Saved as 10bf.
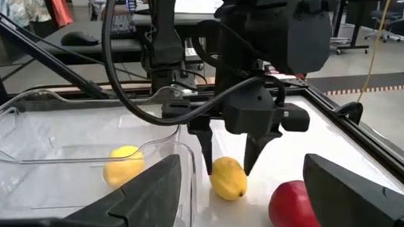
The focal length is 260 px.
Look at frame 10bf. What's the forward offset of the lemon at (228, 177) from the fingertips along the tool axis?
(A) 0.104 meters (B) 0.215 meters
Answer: (B)
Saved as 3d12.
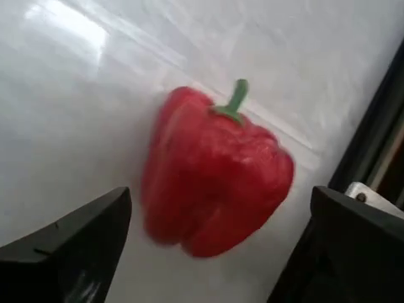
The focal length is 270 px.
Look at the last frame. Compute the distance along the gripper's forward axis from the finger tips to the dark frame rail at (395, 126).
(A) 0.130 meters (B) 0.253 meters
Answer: (A)
